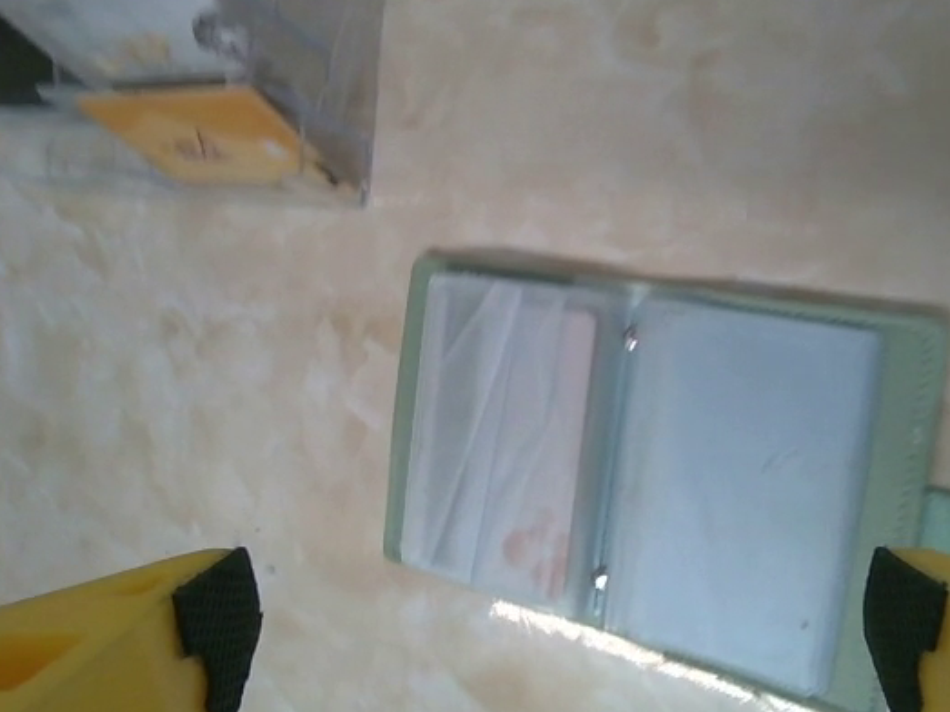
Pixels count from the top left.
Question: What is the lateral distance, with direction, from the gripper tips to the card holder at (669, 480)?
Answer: 3.0 cm to the right

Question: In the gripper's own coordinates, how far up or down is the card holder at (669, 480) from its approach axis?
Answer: 5.4 cm down

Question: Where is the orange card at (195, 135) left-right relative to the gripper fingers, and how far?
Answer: 12.5 cm to the left

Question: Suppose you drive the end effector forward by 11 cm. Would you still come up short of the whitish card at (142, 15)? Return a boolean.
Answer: true

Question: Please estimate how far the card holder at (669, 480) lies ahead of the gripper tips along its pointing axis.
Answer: about 8.8 cm

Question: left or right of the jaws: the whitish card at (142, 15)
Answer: left

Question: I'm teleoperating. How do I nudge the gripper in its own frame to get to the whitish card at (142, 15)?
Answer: 12.5 cm to the left / 6.1 cm up / 16.4 cm forward

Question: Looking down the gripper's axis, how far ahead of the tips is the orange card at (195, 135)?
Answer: about 17.9 cm

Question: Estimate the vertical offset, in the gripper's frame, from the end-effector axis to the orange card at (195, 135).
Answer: 2.2 cm up

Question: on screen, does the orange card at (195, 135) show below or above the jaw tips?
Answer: above

